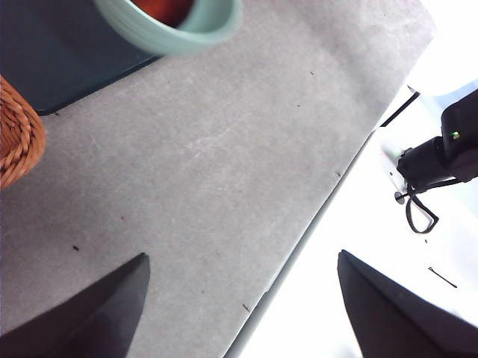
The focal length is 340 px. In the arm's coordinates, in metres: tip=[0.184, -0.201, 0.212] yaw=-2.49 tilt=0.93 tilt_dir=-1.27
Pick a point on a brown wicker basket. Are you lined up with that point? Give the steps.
Brown wicker basket: at (22, 130)
Spot straight below the gripper: (148, 319)
Error right in the picture ≈ -0.110 m
Error up in the picture ≈ 0.105 m
Picture right, in the arm's axes = (cos(yaw), sin(yaw)) = (cos(-2.49), sin(-2.49)) = (-0.795, -0.606)
Picture up, in the arm's axes = (-sin(yaw), cos(yaw)) = (0.606, -0.795)
Move = error right * picture right + error up * picture up = -0.110 * (-0.795, -0.606) + 0.105 * (0.606, -0.795) = (0.151, -0.017) m
New position = tip + move = (0.184, -0.201) + (0.151, -0.017) = (0.335, -0.218) m
Distance to move = sqrt(0.151^2 + (-0.017)^2) = 0.152 m
Lined up (within 0.02 m)? 0.152 >= 0.02, so no
